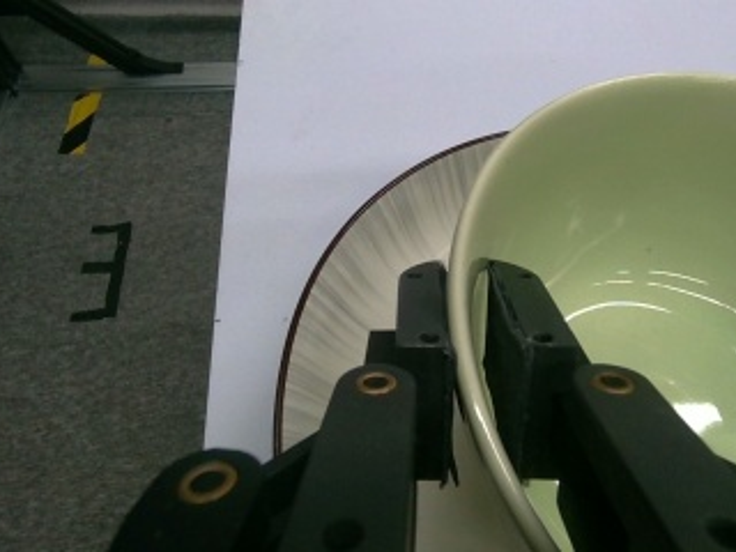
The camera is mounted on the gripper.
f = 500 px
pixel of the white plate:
x=371, y=302
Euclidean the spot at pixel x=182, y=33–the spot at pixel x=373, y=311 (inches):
50.7
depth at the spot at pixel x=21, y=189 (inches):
37.8
